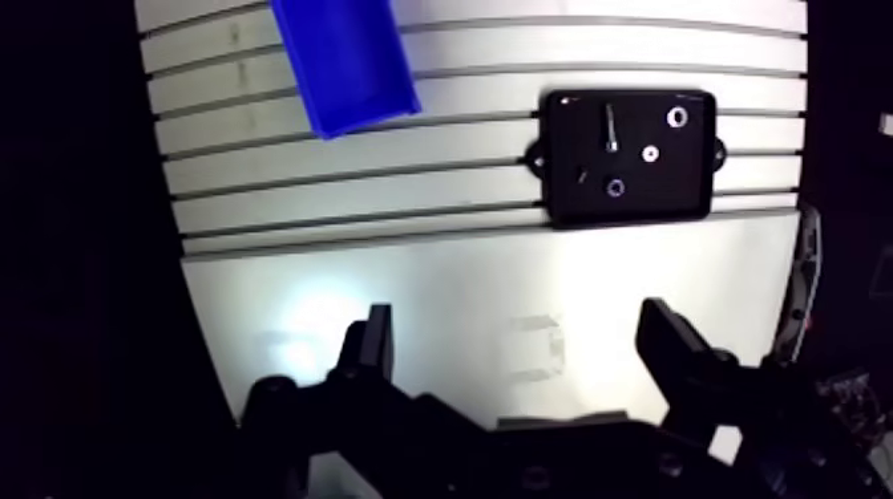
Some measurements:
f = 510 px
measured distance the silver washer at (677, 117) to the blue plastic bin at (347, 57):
36.4 cm.
